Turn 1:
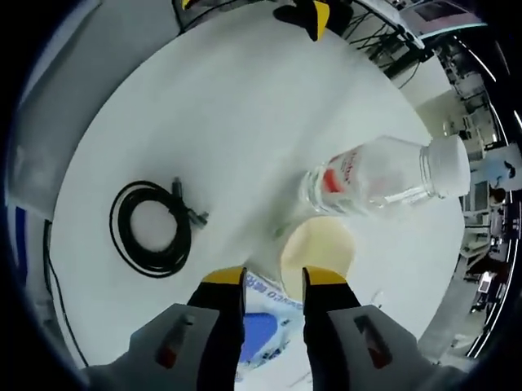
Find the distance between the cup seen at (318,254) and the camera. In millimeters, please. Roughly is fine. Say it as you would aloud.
one hundred twenty-seven millimetres
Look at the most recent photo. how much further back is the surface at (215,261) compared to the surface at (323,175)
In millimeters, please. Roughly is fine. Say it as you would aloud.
thirty millimetres
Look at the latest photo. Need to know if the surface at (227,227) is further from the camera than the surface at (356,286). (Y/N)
N
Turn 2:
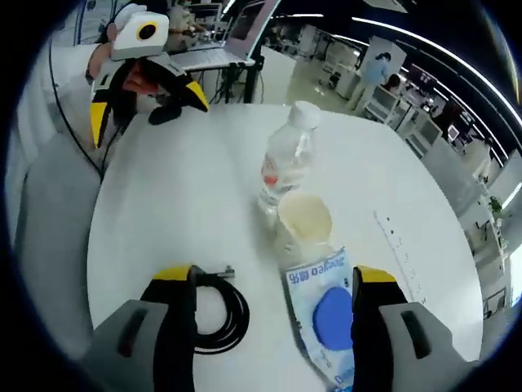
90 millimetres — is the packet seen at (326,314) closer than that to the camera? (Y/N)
N
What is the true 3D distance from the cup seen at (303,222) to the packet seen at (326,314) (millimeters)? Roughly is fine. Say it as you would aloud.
one hundred thirty-eight millimetres
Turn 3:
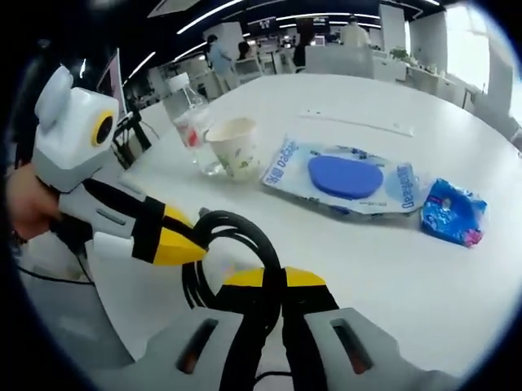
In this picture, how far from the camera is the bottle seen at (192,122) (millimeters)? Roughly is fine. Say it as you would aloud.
two hundred fifteen millimetres
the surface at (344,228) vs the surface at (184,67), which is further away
the surface at (184,67)
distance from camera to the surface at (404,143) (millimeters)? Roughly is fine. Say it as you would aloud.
two hundred sixty millimetres
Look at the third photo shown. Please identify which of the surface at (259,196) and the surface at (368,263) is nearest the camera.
the surface at (368,263)
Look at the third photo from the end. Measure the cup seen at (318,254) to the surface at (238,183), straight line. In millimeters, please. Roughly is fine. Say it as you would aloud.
one hundred fifteen millimetres
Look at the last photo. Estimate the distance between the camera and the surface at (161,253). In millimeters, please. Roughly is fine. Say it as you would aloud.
one hundred millimetres
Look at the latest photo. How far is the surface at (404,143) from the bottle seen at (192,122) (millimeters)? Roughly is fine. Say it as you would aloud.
three hundred eighty-one millimetres
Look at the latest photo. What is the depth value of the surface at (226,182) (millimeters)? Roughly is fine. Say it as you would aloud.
two hundred seventy-one millimetres
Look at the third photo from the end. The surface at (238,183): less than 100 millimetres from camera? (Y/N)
N
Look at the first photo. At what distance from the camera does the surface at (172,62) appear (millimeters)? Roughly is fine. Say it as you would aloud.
one hundred eighty-two millimetres
